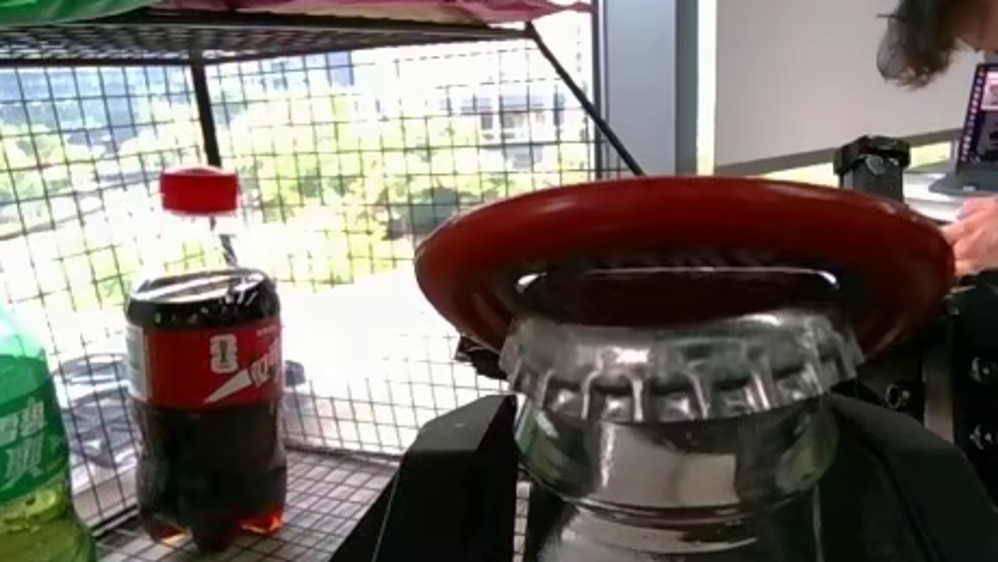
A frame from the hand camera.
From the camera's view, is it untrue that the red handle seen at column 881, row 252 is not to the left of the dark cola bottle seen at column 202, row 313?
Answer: no
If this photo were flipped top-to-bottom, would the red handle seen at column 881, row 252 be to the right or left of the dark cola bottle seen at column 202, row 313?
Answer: right
